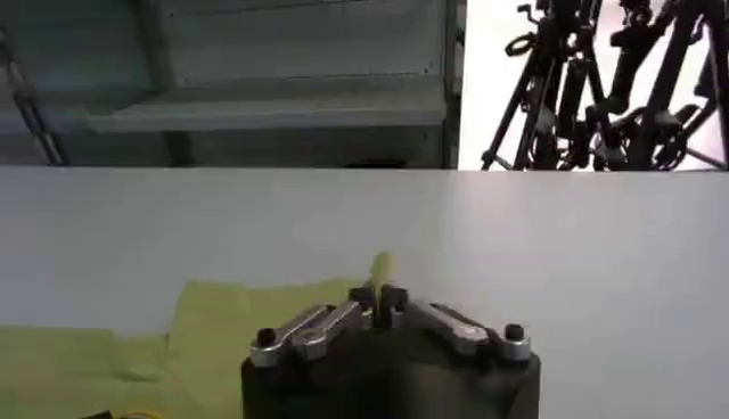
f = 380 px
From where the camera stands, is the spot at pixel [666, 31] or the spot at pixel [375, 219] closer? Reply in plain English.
Measured from the camera, the closer of the spot at pixel [666, 31] and the spot at pixel [375, 219] is the spot at pixel [375, 219].

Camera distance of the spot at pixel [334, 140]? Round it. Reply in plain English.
The distance between the lens and the spot at pixel [334, 140] is 123 centimeters.

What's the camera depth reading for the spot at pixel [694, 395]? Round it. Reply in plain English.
From the viewpoint of this photo, the spot at pixel [694, 395] is 16 centimeters away.

